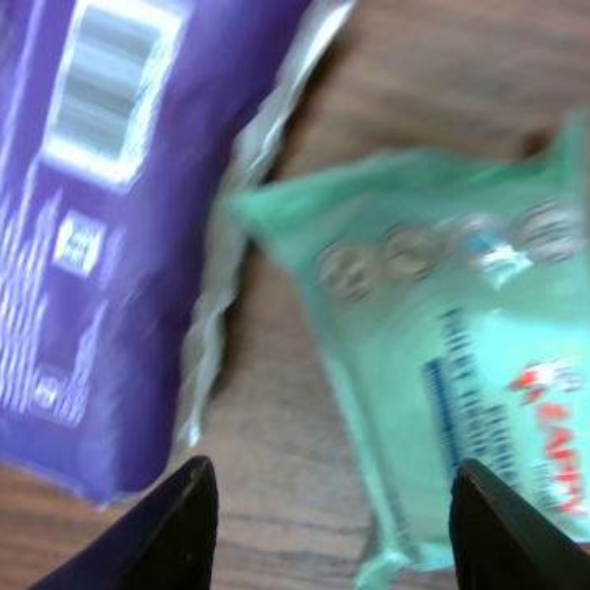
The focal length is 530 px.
how far is the green packet in front of gripper along the direction its pointing
=> 0.040m
What's the distance from the claw tips to the purple pack?
=> 0.086m
left or right for the green packet
=> right
Estimate the vertical offset, in the gripper frame, from the end-effector axis to the green packet.
=> up by 0.032m
In which lateral direction, left or right, does the barcode seen at (123, 40) sit relative to the gripper?
=> left
Find how much the barcode seen at (123, 40) is above or below the end effector axis, per the wrist camera.
=> up by 0.073m
